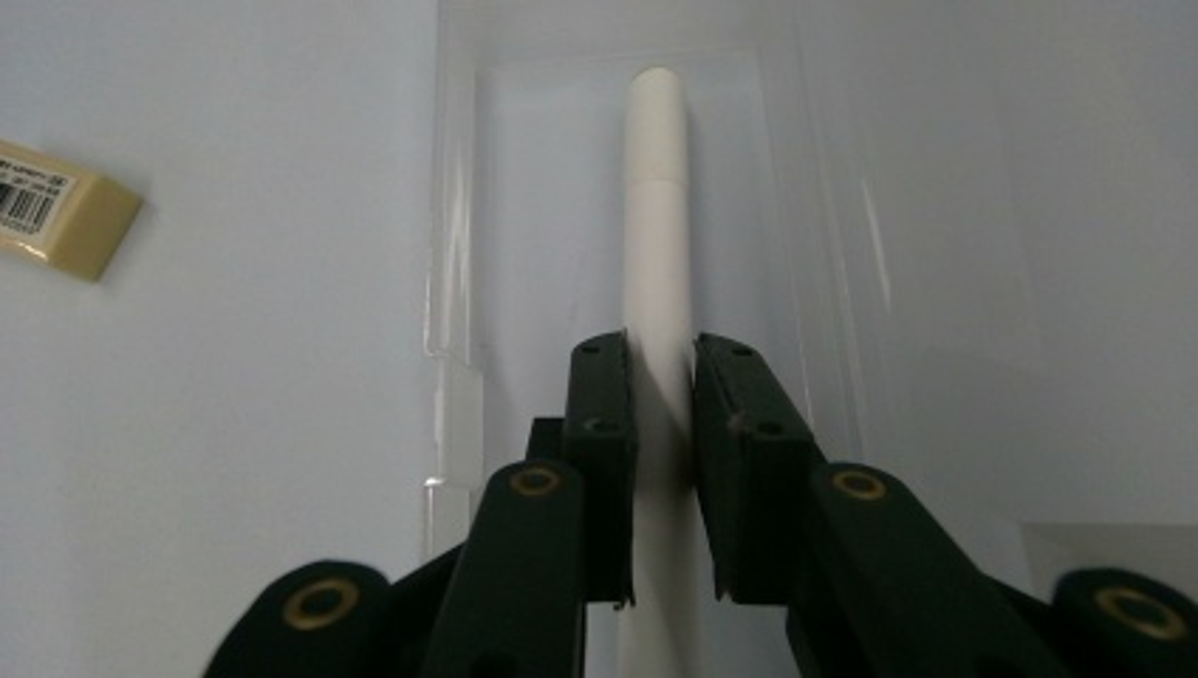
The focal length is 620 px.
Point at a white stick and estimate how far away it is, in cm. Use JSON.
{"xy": [659, 625], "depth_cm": 8.1}
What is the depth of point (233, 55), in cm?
15.3
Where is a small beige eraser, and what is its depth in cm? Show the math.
Location: (69, 210)
Opposite edges: (38, 258), (73, 165)
Apparent size = √((73 − 38)² + (258 − 165)²) = 99 px
True size ≈ 2.1 cm
Distance = focal length × true size ÷ apparent size = 620 × 2.1 ÷ 99 = 13.2 cm
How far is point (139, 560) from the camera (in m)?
0.122
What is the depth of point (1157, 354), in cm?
11.7
